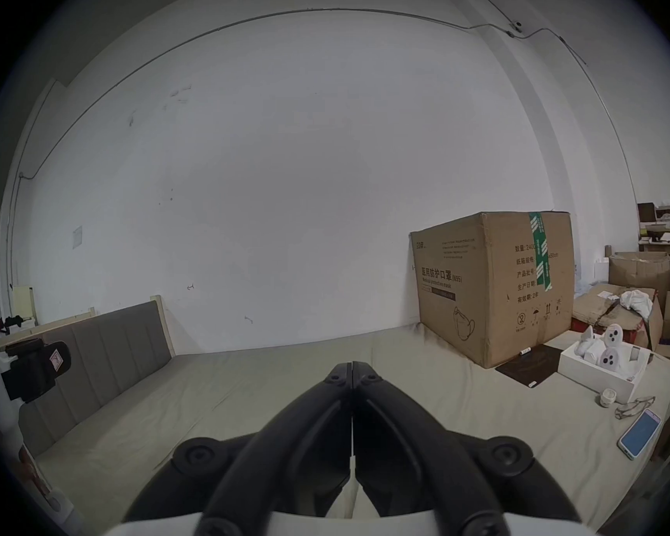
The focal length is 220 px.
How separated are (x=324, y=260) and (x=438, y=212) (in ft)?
2.322

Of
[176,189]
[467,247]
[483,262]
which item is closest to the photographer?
[483,262]

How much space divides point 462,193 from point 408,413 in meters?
1.423

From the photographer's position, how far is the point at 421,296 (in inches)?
43.60

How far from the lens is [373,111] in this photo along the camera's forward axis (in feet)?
3.664

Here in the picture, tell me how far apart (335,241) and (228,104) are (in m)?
1.169

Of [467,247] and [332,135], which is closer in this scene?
[467,247]

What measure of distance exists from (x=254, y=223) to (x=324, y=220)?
375 millimetres

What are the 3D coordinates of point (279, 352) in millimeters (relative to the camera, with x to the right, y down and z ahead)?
(-281, 418, 1027)

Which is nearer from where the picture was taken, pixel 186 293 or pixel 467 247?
pixel 467 247

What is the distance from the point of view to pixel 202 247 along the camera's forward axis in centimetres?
110.7

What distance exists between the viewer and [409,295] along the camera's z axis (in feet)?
3.824

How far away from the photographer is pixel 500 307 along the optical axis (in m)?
0.543

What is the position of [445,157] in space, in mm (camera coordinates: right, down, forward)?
(670, -692, 1141)

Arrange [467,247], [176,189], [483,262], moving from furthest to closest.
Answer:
1. [176,189]
2. [467,247]
3. [483,262]

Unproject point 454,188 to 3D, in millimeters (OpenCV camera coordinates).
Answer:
(717, -489, 1152)

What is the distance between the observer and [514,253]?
1.750 ft

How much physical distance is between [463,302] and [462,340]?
15.3 cm

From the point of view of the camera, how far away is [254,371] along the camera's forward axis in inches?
32.92

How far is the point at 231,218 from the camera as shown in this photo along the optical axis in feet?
3.644

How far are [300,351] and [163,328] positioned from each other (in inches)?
34.91

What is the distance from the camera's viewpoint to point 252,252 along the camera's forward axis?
112.2 centimetres

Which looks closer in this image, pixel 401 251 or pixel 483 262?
pixel 483 262
